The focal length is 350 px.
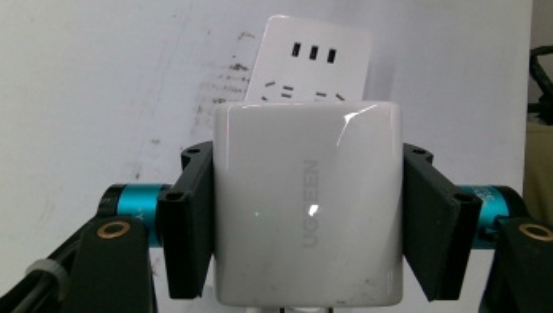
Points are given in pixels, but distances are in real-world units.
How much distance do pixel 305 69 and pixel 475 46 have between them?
0.153 meters

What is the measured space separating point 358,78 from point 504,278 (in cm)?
21.2

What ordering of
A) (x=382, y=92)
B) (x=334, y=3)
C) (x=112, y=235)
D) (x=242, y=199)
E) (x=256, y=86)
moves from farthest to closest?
(x=334, y=3), (x=382, y=92), (x=256, y=86), (x=242, y=199), (x=112, y=235)

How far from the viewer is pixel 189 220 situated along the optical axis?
0.240 feet

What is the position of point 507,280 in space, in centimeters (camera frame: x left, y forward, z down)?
(-4.3, 6.4, 2.3)

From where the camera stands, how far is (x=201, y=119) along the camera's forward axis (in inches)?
11.43

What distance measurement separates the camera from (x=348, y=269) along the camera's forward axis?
0.087 meters

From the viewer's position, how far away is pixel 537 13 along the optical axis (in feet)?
3.408

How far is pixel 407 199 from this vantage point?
3.55 inches

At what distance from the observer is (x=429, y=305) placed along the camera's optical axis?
0.239m

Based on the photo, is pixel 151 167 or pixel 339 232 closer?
pixel 339 232

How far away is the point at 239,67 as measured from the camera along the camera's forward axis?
0.303 m

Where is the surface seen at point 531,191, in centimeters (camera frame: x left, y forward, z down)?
(-27.7, 37.5, 3.8)

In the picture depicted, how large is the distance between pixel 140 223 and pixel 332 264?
4.8 centimetres

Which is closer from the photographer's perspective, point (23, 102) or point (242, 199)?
point (242, 199)

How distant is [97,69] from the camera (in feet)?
1.020

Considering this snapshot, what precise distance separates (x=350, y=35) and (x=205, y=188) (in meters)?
0.226

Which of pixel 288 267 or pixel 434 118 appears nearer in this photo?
pixel 288 267

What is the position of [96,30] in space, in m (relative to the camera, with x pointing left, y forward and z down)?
(0.170, 0.323, -0.118)

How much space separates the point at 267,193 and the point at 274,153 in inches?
0.41

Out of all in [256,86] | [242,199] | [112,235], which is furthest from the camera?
[256,86]

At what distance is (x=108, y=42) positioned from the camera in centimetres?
31.9
